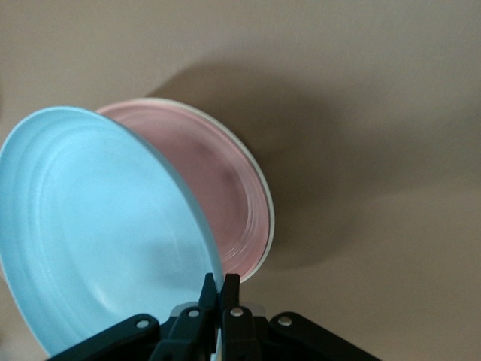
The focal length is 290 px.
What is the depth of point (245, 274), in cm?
26.1
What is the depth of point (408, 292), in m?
0.25
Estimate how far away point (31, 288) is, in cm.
21.0
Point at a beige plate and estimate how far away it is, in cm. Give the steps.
Location: (259, 189)
Edges: (148, 98), (268, 251)
Span in pixels = sqrt((268 - 148)^2 + (251 - 98)^2) = 194 px
Real span ≈ 15.6 cm
Depth = focal length * real span / span in pixels = 290 * 15.6 / 194 = 23.3 cm
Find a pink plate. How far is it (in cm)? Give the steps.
Location: (226, 195)
Edges: (147, 98), (268, 251)
Span in pixels = sqrt((268 - 147)^2 + (251 - 98)^2) = 195 px
Real span ≈ 15.8 cm
Depth = focal length * real span / span in pixels = 290 * 15.8 / 195 = 23.5 cm
